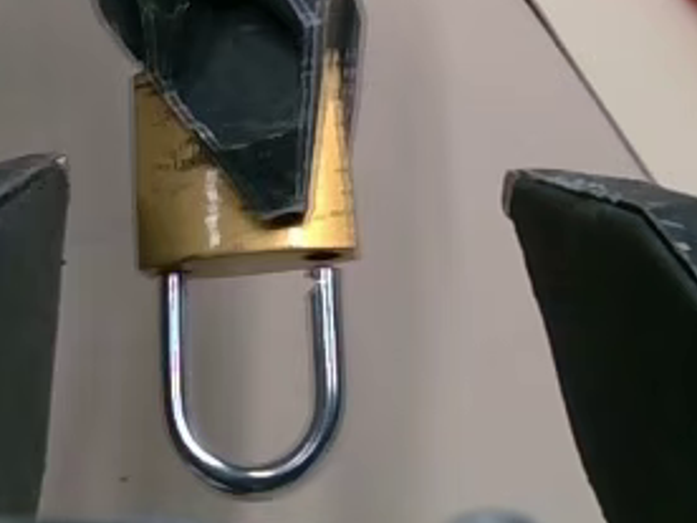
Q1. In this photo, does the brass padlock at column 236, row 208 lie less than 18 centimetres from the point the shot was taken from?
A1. Yes

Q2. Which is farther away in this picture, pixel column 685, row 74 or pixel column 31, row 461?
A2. Pixel column 685, row 74

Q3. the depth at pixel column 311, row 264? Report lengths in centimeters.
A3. 11.8 centimetres

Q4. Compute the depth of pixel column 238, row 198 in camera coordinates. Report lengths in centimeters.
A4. 10.9 centimetres

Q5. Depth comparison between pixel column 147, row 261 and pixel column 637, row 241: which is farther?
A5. Pixel column 147, row 261

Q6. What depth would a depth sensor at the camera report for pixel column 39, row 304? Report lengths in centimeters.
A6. 9.8 centimetres

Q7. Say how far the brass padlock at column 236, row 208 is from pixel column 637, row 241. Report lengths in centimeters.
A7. 4.4 centimetres

